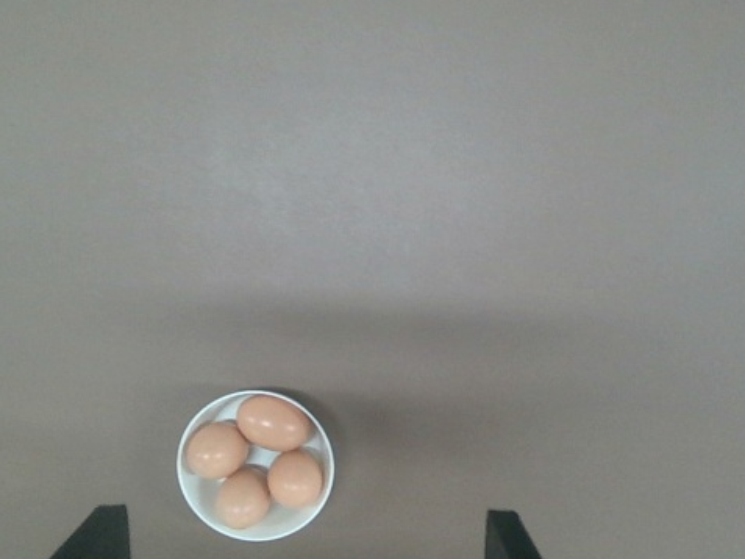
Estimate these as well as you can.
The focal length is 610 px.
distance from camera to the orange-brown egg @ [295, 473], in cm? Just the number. 45.8
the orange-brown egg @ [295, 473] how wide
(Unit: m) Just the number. 0.040
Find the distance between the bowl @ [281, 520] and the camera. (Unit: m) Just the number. 0.468
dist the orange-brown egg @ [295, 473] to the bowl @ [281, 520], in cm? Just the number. 4.2
